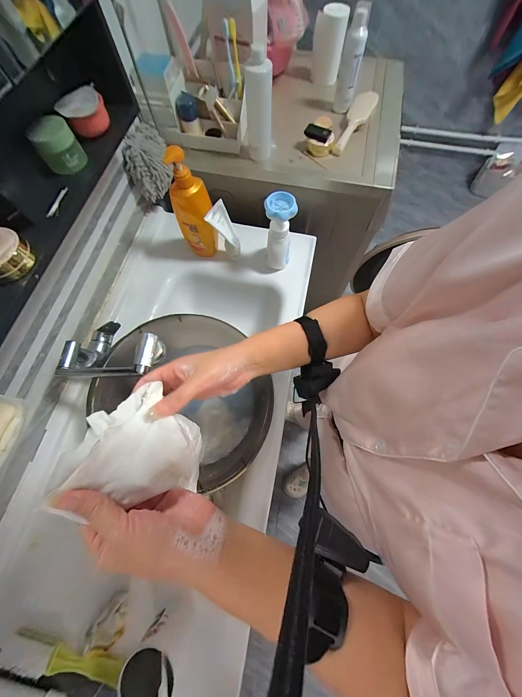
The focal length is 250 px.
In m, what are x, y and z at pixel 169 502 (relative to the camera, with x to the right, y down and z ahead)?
(-0.085, 0.143, 0.231)

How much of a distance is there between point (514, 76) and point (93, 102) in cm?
193.8

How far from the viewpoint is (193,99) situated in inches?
22.88

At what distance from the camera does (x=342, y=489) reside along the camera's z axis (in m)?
0.394

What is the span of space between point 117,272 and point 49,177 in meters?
0.254

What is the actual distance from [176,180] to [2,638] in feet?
3.002

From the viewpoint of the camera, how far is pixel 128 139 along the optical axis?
0.570m

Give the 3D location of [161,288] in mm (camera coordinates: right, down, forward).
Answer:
(-279, -167, 694)

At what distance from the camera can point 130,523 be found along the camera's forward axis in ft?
0.610

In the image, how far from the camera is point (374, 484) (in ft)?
0.877

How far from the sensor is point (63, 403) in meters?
0.554

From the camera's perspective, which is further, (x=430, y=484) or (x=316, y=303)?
(x=316, y=303)

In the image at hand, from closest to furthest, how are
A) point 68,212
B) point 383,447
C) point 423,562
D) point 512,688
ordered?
point 512,688 → point 423,562 → point 383,447 → point 68,212

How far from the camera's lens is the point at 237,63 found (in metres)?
0.575

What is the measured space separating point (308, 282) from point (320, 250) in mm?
228

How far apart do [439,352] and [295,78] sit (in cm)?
93.5

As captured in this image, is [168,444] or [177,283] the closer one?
[168,444]

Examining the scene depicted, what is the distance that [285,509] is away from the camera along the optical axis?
4.092 ft

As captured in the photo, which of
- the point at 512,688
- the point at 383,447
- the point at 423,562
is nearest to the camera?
the point at 512,688

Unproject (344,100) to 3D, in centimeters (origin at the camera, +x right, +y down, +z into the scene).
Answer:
(22.9, -68.2, 68.3)

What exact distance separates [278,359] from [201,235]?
1.515 ft

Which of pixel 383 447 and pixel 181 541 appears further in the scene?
pixel 383 447

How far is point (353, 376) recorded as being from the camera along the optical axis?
31.1 centimetres
